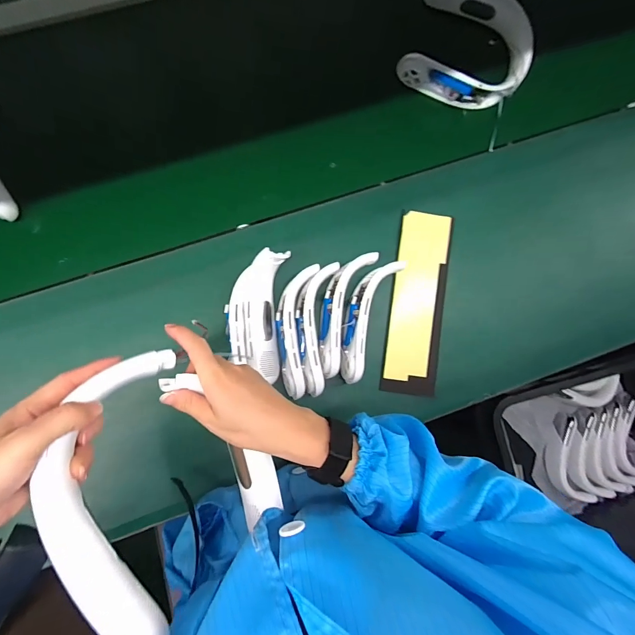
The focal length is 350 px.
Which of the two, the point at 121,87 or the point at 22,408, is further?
the point at 121,87

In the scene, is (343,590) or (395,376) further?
(395,376)

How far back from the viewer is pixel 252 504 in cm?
32.5

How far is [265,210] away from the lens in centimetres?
60.2

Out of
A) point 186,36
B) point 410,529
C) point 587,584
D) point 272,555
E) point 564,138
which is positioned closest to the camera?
point 587,584

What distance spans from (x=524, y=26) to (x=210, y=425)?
2.586 feet

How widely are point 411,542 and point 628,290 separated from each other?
0.656 metres

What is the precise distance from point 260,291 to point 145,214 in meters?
0.238

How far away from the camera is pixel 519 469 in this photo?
975 mm

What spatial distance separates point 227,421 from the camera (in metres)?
0.289

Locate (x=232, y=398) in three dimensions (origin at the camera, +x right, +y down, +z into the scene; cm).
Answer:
(-7.4, 7.0, 29.2)

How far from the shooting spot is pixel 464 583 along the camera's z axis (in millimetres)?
206

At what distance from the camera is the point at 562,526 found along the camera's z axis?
25.0 centimetres

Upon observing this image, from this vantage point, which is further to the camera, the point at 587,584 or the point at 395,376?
the point at 395,376

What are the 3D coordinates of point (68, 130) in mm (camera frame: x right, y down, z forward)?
(-487, -362, 664)

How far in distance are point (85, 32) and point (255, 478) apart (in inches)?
32.11

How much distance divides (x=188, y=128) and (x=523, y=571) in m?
0.945

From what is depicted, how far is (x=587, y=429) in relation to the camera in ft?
3.274

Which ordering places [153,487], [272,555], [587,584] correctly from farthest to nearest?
[153,487] → [272,555] → [587,584]

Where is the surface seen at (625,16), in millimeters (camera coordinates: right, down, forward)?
(602, -591, 763)

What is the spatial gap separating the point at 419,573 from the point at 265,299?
0.393 m

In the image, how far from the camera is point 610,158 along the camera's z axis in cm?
69.2

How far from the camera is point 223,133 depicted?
0.860 m
